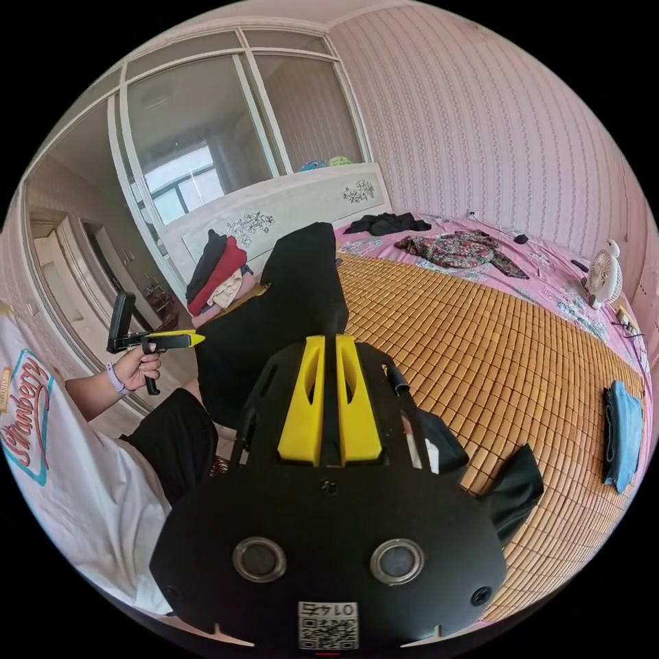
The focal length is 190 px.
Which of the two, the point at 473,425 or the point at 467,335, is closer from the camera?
the point at 473,425

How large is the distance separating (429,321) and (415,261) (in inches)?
14.82

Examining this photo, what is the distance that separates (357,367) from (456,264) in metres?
0.744

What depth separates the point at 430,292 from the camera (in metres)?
0.552

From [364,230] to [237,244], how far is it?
79.9 cm

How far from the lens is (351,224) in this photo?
125.6 cm

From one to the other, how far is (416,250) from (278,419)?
880 millimetres

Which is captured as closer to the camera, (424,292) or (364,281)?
(424,292)

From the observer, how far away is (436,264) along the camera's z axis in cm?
66.6

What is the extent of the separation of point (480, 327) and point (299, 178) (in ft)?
3.990

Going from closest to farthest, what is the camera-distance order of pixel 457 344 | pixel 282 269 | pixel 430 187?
pixel 457 344 → pixel 282 269 → pixel 430 187

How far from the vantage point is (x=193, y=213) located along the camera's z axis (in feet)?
2.291

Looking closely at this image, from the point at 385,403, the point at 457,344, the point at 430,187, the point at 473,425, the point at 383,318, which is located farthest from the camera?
the point at 430,187

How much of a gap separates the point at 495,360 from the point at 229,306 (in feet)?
2.769

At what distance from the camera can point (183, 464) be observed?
0.882 feet

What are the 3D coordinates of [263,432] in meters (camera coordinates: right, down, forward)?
(-0.025, 0.035, 0.063)

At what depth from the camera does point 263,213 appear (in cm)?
90.6

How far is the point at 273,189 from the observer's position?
0.882m

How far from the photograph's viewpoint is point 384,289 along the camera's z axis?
24.25 inches

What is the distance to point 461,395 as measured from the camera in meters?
0.309

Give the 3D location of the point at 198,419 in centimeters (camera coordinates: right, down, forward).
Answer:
(-30.8, 19.6, 36.1)

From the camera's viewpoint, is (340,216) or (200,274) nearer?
(200,274)

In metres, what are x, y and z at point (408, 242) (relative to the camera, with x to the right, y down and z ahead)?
(0.352, -0.419, 0.772)
